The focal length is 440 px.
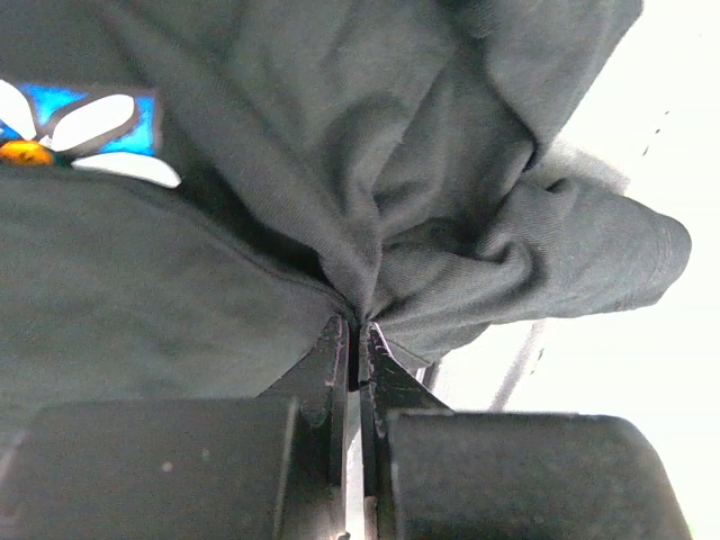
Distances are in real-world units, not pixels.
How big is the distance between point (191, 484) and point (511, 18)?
0.140m

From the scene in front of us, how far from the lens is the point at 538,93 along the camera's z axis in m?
0.141

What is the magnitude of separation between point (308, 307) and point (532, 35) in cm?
13.1

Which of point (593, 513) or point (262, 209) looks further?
point (262, 209)

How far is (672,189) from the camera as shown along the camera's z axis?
19.0 centimetres

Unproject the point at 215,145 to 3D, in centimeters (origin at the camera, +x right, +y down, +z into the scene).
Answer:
(-4.6, -4.1, 13.9)

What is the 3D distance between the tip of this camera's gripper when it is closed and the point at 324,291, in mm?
40

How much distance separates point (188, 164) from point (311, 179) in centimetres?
4.1

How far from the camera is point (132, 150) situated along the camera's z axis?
136 mm

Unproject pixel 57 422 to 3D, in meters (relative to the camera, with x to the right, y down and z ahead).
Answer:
(-0.023, 0.011, 0.032)

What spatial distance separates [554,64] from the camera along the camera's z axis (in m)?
0.136

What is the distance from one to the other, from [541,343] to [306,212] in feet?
0.533

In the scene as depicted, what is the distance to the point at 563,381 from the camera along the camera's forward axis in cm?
27.9

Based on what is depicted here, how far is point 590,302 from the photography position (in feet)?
0.623

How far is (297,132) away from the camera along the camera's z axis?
0.143 metres

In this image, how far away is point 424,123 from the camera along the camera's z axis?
0.151 m

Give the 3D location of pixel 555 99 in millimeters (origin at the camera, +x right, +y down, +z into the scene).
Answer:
(63, -57, 141)

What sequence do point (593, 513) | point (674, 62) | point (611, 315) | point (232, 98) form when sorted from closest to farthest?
point (593, 513) < point (232, 98) < point (674, 62) < point (611, 315)

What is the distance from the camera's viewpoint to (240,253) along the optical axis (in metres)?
0.169

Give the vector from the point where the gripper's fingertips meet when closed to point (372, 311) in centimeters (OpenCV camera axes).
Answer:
(0.6, -0.5, 1.6)

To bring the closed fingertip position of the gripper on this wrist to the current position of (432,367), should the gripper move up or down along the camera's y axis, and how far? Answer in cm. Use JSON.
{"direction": "down", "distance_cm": 3.2}

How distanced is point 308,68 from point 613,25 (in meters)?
0.095

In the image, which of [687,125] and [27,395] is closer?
[687,125]

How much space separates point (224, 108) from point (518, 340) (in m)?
0.188

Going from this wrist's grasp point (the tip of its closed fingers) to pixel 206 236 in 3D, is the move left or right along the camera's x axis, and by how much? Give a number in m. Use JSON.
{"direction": "left", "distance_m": 0.055}

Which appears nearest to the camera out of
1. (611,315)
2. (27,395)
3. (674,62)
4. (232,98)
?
(232,98)

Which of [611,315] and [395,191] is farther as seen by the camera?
[611,315]
